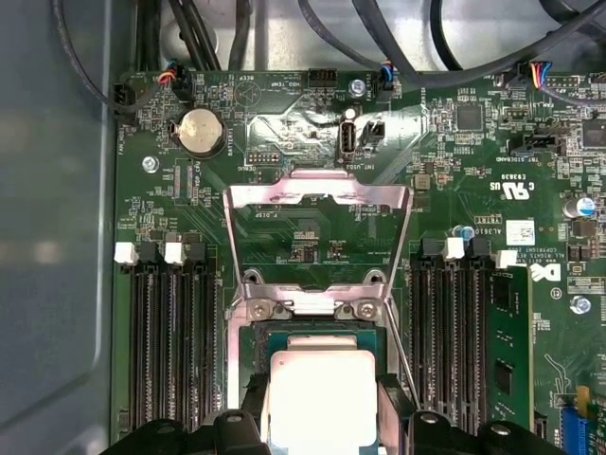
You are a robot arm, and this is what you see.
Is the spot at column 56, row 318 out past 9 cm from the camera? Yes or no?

Yes

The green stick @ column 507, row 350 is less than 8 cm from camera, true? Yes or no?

No

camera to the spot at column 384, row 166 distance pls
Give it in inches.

Approx. 6.7 in

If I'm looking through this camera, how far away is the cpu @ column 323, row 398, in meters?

Approx. 0.147 m

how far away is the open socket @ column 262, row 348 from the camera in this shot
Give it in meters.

Approx. 0.158 m

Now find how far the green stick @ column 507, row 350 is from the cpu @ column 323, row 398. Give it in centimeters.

Approx. 7.6 cm

